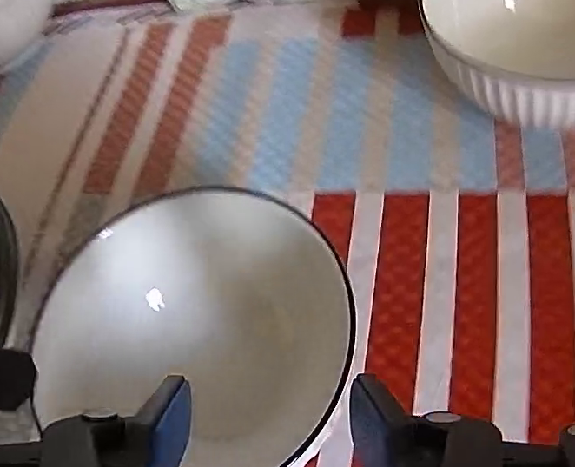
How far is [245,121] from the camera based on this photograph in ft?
1.13

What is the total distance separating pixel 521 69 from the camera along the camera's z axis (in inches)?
11.55

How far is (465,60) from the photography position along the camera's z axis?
24.8 cm

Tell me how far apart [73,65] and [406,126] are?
0.792ft

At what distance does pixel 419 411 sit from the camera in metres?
0.23

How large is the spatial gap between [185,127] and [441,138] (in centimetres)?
14.1

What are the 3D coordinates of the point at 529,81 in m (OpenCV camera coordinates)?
(0.095, -0.060, 0.236)

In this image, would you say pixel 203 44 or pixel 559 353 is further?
pixel 203 44

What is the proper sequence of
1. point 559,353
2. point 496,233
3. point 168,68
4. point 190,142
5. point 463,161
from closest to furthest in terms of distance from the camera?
point 559,353 < point 496,233 < point 463,161 < point 190,142 < point 168,68

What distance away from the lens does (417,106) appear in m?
0.32

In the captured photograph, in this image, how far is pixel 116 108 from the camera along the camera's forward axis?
0.38 meters

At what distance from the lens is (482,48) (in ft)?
0.96

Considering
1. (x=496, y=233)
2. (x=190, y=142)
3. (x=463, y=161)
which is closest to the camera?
(x=496, y=233)

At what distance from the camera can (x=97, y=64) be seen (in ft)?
1.35

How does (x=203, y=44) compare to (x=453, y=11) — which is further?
(x=203, y=44)

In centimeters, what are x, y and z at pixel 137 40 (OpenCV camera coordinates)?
(-10.1, -13.1, 41.5)

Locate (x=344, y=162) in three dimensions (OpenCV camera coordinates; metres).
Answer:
(0.028, -0.034, 0.311)

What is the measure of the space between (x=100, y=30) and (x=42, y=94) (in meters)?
0.07

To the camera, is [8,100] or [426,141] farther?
[8,100]

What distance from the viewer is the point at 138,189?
336 mm

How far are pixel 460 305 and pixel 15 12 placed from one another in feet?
1.11

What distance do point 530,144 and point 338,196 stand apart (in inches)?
3.77

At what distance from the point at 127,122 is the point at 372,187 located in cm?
15.7
